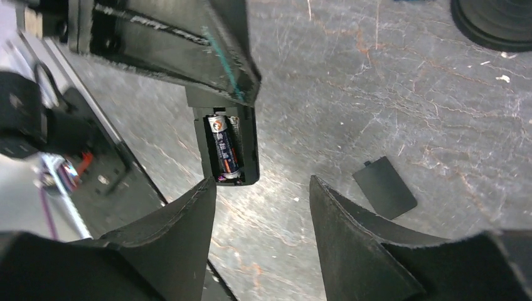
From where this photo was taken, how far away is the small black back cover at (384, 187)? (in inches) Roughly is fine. 11 in
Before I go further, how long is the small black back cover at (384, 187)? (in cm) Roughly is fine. 6 cm
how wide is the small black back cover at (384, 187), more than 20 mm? Yes
